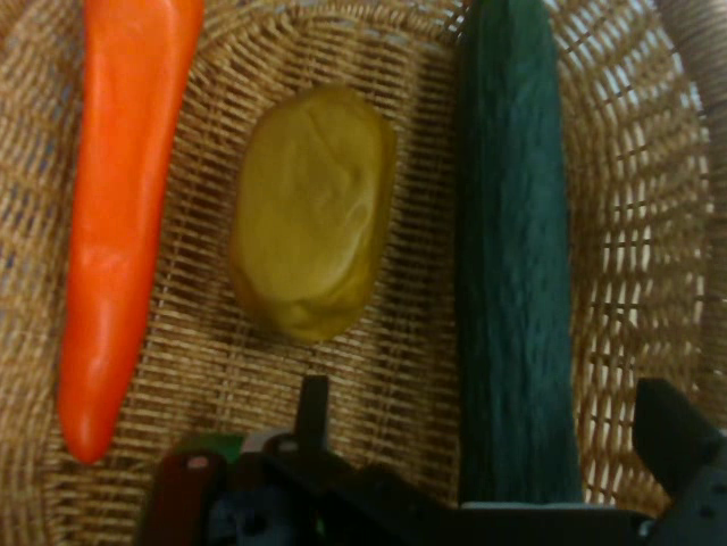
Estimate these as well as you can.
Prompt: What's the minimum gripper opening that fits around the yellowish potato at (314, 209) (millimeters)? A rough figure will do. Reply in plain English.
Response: Width-wise, the yellowish potato at (314, 209) comes in at 52 mm.

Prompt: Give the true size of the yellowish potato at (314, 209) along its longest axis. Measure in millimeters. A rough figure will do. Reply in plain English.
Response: The estimate for the length of the yellowish potato at (314, 209) is 88 mm.

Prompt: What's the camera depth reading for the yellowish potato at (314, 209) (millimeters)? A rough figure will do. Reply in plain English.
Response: In this image, the depth of the yellowish potato at (314, 209) is roughly 216 mm.

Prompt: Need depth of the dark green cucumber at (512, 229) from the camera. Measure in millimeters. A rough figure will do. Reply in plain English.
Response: Relative to the camera, the dark green cucumber at (512, 229) sits at a depth of 223 mm.

